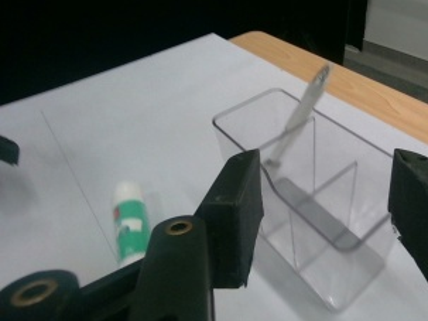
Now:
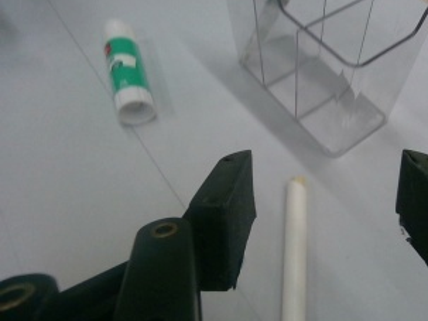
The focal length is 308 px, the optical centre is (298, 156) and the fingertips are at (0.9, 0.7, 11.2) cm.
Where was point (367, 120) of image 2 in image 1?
[368, 269]
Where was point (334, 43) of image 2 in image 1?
[325, 205]
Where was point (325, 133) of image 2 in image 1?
[326, 286]
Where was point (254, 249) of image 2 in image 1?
out of view
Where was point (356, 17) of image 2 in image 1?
[343, 187]
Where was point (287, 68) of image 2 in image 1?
[282, 216]
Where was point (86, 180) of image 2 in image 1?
out of view
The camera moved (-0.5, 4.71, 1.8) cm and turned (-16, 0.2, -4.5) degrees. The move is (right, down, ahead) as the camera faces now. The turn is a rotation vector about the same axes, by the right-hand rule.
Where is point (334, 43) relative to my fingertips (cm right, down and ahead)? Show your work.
Same point in image 1: (325, 205)
Lens distortion: small
With the camera's turn undone = (325, 205) rotated by (16, -0.2, 4.5) degrees = (323, 120)
Disparity in y = 120 - 43 = 77 px
Pixels from centre = 120 - 156 = -36 px
Depth = (focal length · move down - pixels from centre · move ahead) / disparity = (308 · 4.71 - (-36) · 1.8) / 77 = (1450.68 - (-64.8)) / 77 = 1515.48 / 77 = 19.7 cm
Right of the camera = (x - centre x) · depth / focal length = (334 - 298) · 19.7 / 308 = 2.3 cm
Down from the camera = (y - centre y) · depth / focal length = (43 - 156) · 19.7 / 308 = -7.2 cm
From the fingertips = (right, down, depth) - fingertips = (2.3, -7.2, 19.7) - (0.9, 0.7, 11.2) = (1.4, -7.9, 8.5) cm
Between the fingers? no
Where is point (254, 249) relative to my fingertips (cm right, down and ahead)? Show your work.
Same point in image 1: out of view, so can't triangulate
Estimated depth ≈ 18.5 cm
Right of the camera = (x - centre x) · depth / focal length = (254 - 298) · 18.5 / 308 = -2.6 cm
Down from the camera = (y - centre y) · depth / focal length = (249 - 156) · 18.5 / 308 = 5.6 cm
From the fingertips = (right, down, depth) - fingertips = (-2.6, 5.6, 18.5) - (0.9, 0.7, 11.2) = (-3.5, 4.9, 7.3) cm
Between the fingers? no
